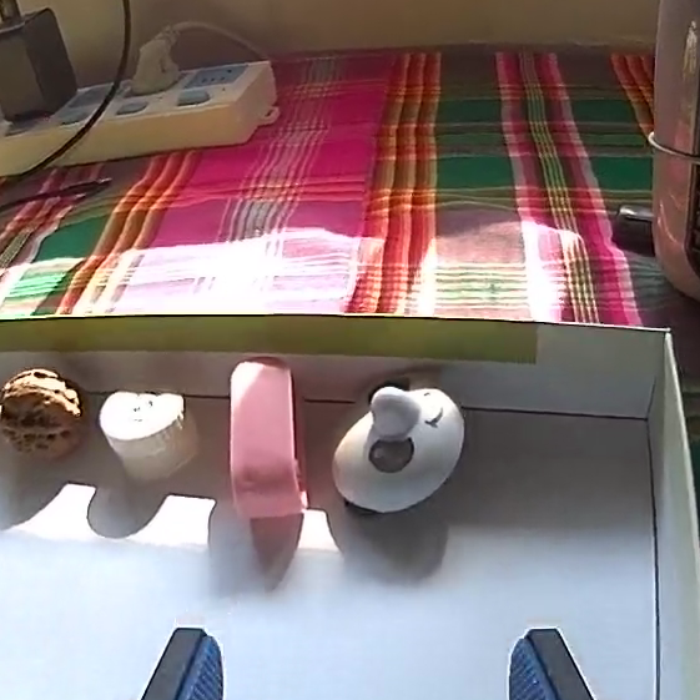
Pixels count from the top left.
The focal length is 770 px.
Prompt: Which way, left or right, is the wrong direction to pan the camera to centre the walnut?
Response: right

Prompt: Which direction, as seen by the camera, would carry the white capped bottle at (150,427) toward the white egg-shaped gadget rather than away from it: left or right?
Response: right

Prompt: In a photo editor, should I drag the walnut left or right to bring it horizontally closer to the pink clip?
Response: right

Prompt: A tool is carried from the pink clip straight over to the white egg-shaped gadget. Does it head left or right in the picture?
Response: right

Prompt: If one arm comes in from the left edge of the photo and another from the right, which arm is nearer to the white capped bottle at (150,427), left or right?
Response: left

